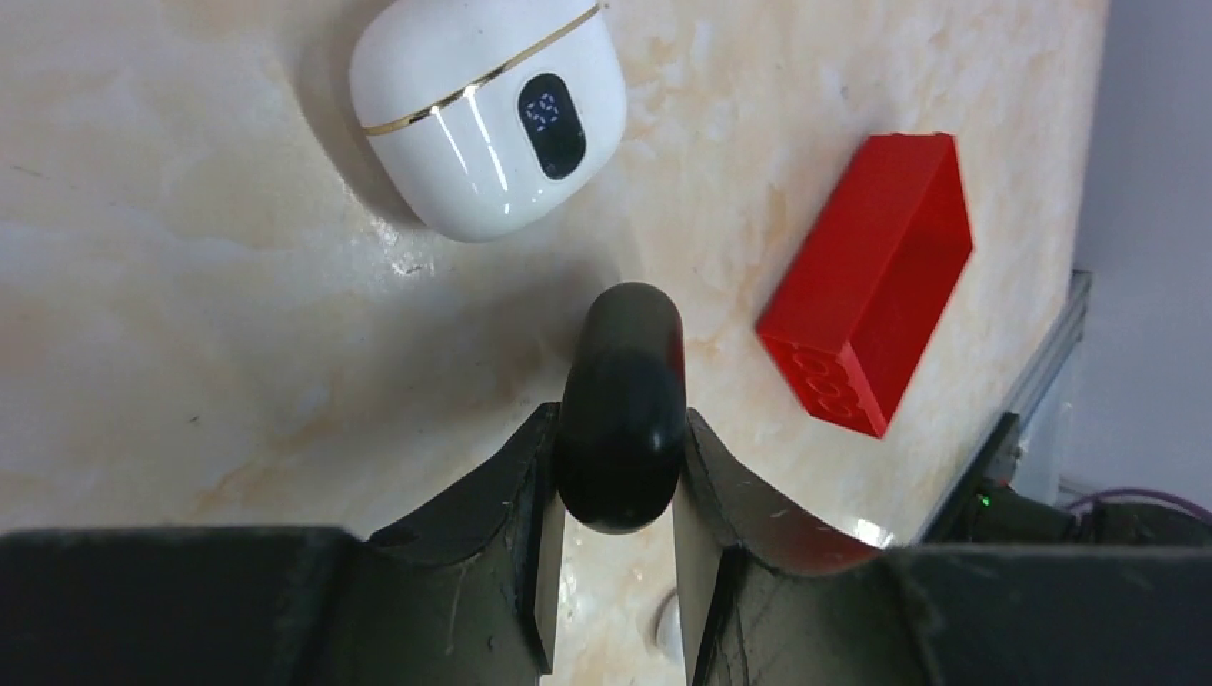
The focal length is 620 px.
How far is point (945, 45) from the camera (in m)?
0.276
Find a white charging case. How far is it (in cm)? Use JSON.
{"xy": [486, 77], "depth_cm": 10.4}
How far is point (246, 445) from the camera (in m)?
0.113
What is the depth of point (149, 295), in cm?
9.8
